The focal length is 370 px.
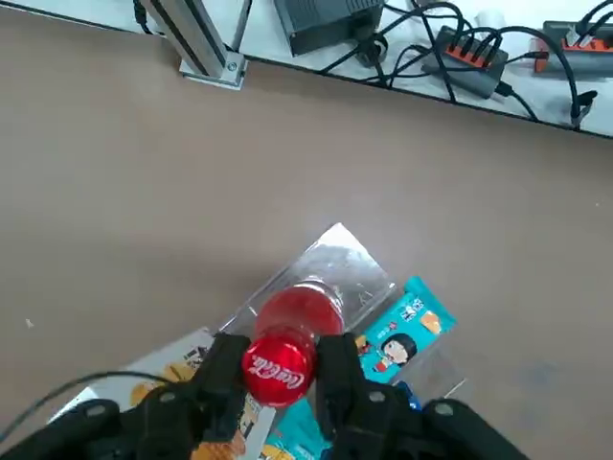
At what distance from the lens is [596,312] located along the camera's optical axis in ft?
1.471

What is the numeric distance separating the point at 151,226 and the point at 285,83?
0.851ft

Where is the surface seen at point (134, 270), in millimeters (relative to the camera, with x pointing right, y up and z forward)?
(-230, -48, 485)

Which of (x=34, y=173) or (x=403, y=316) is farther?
(x=34, y=173)

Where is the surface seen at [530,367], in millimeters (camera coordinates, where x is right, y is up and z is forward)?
(269, -163, 449)

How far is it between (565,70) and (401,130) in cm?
19.1

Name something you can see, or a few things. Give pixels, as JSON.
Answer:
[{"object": "bottled Coca-Cola", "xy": [298, 308]}]

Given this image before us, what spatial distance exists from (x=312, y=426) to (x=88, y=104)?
49.7 cm

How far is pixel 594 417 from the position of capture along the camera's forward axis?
441 millimetres

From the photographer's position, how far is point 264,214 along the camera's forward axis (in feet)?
1.574

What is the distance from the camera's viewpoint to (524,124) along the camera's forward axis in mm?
469

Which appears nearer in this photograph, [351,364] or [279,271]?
[351,364]

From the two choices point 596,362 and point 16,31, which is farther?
point 16,31

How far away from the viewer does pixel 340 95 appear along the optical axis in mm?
485

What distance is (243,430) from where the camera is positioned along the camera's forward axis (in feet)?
0.817

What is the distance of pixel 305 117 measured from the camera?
485 mm

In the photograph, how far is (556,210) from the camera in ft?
1.506

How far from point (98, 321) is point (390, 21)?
0.554m
